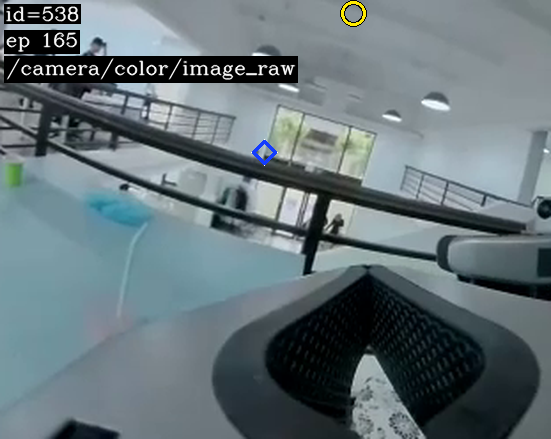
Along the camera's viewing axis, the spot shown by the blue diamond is 7.02 metres out.
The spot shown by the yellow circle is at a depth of 3.46 metres.
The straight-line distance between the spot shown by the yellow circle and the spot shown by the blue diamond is 4.21 metres.
